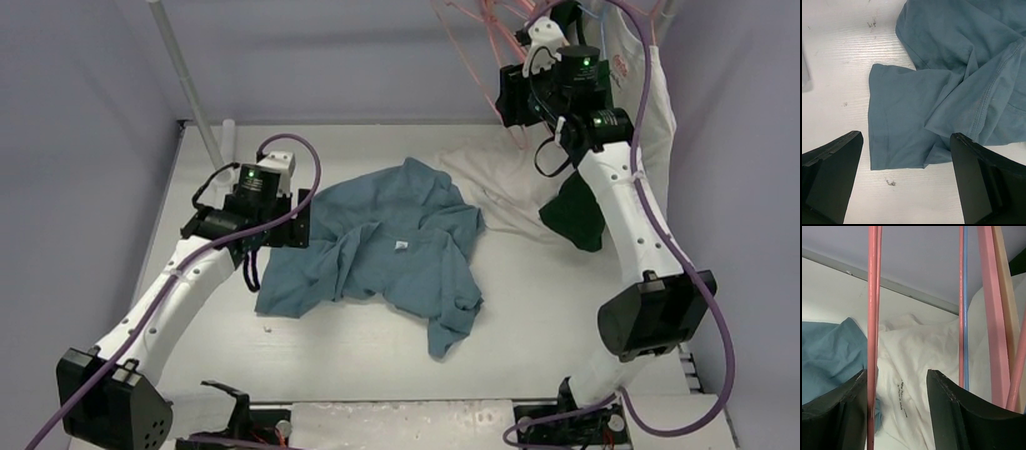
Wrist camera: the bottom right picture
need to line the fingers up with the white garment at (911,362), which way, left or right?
right

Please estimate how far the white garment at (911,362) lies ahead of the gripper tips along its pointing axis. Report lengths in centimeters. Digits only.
19.8

